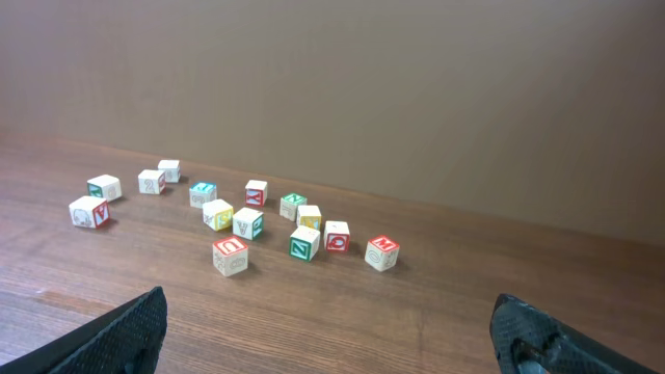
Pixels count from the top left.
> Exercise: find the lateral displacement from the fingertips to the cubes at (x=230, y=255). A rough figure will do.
112mm left
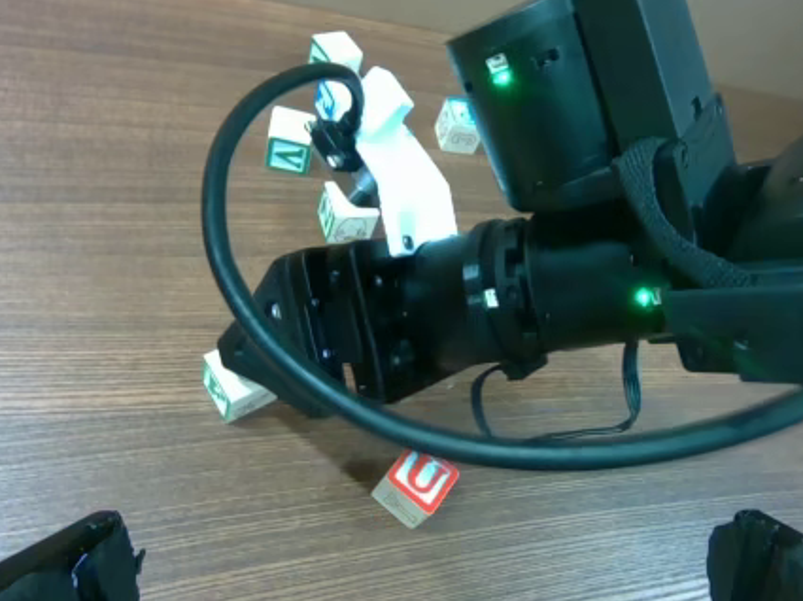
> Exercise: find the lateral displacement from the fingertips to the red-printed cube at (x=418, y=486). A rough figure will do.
7mm left
